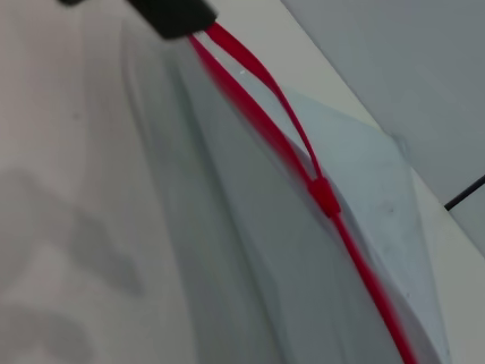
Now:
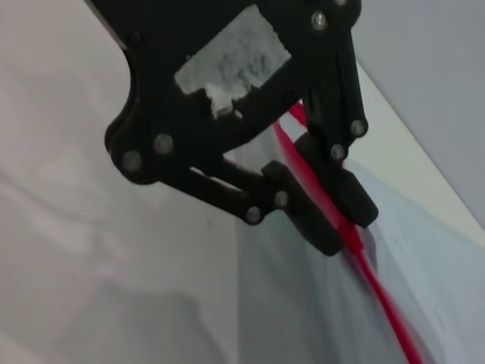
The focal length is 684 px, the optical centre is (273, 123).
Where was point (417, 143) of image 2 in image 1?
[308, 34]
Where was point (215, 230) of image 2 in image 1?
[86, 121]
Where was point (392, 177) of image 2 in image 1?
[281, 67]
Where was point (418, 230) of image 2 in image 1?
[308, 117]
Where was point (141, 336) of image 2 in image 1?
[0, 228]
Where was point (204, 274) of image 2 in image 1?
[73, 165]
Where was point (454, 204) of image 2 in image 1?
[346, 92]
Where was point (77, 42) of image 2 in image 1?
out of view
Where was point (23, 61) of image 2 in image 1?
out of view
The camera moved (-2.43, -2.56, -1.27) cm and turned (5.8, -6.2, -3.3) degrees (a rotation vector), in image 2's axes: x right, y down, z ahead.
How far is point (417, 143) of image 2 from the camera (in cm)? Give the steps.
Match in image 1: (308, 34)
Lens distortion: small
Corrected for the turn = (308, 34) rotated by (-5.8, 6.2, 3.3) degrees = (385, 107)
Parallax in y = 107 - 143 = -36 px
Pixels from centre = 107 - 123 = -16 px
Depth = (focal length * move down - pixels from centre * move ahead) / parallax = (684 * (-2.56) - (-16) * (-1.27)) / (-36) = (-1751.04 - 20.32) / (-36) = -1771.36 / (-36) = 49.2 cm
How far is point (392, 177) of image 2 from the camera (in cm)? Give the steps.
Match in image 1: (281, 67)
Lens distortion: small
Corrected for the turn = (281, 67) rotated by (-5.8, 6.2, 3.3) degrees = (357, 139)
Parallax in y = 139 - 177 = -38 px
Pixels from centre = 139 - 123 = 16 px
Depth = (focal length * move down - pixels from centre * move ahead) / parallax = (684 * (-2.56) - 16 * (-1.27)) / (-38) = (-1751.04 - (-20.32)) / (-38) = -1730.72 / (-38) = 45.5 cm
